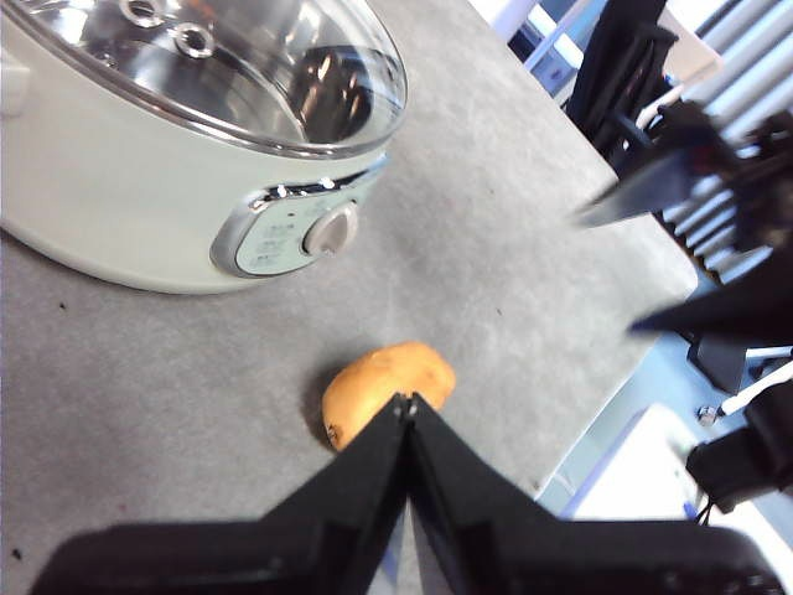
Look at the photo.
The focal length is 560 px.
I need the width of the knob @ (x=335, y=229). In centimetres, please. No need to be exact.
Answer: roughly 4 centimetres
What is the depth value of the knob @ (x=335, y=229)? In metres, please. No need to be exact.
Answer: roughly 0.32 metres
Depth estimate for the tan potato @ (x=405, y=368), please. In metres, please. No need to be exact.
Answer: roughly 0.36 metres
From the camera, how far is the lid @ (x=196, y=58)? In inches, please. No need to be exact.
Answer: roughly 15 inches
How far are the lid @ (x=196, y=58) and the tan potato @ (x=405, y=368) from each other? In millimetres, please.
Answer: roughly 256 millimetres
